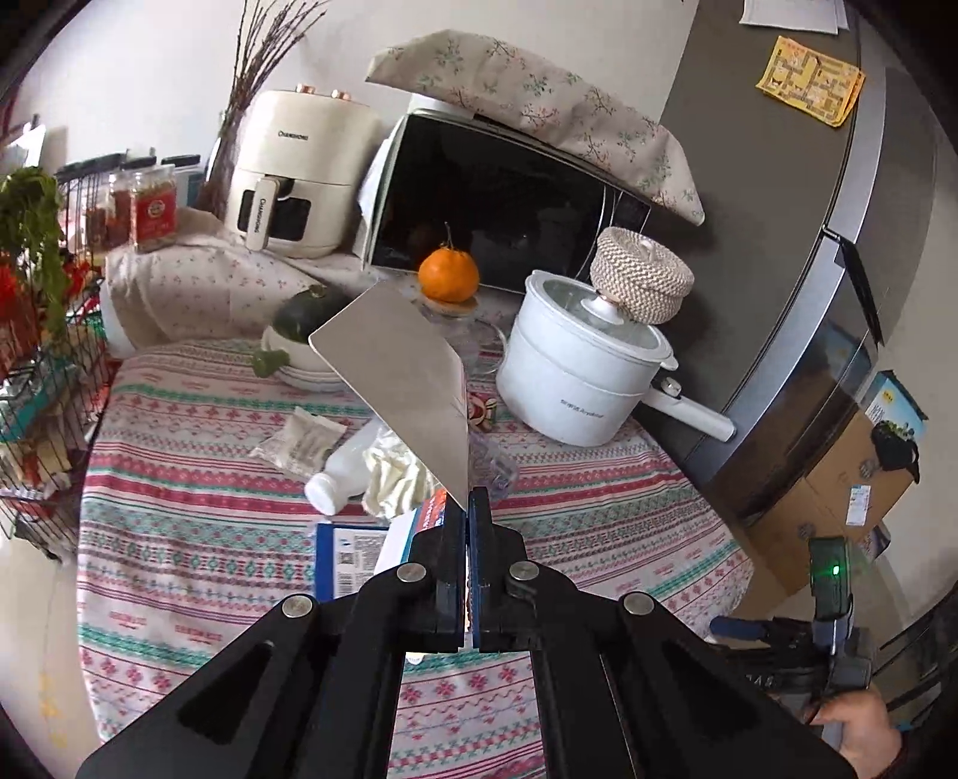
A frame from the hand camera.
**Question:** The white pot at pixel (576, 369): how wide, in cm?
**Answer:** roughly 20.4 centimeters

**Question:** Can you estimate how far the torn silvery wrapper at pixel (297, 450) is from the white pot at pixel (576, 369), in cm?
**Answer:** roughly 33.7 centimeters

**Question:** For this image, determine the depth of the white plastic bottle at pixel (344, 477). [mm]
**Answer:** roughly 328 millimeters

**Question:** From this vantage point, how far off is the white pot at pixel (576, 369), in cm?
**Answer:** roughly 44.3 centimeters

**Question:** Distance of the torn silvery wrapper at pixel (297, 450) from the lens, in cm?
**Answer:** roughly 35.4 centimeters

